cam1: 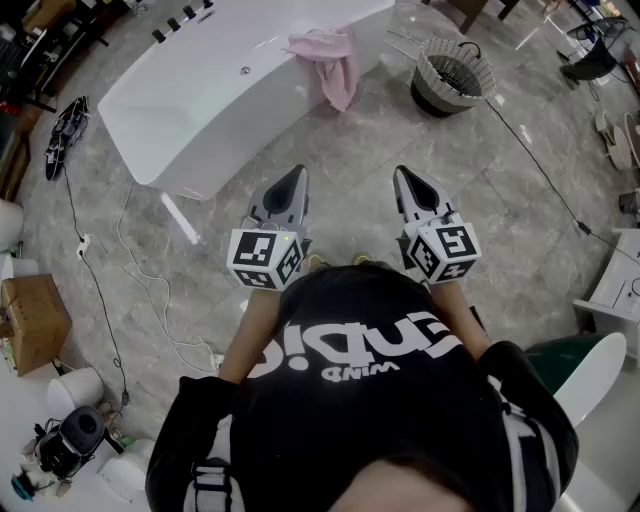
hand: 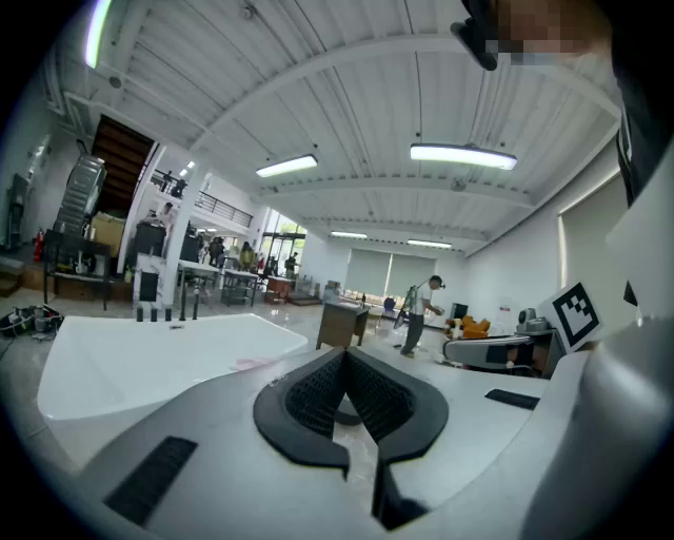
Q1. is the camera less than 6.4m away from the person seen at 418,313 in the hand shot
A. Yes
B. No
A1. A

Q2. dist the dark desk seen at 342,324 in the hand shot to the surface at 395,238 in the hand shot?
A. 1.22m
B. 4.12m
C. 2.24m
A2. B

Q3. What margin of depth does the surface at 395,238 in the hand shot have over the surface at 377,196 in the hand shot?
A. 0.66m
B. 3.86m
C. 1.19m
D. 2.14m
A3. D

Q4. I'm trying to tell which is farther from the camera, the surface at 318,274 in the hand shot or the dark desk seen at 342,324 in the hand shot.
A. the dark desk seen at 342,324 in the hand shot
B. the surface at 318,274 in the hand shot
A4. B

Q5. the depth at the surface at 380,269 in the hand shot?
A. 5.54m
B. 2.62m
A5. A

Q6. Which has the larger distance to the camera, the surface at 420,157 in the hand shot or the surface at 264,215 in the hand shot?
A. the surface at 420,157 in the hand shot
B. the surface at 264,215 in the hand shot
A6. B

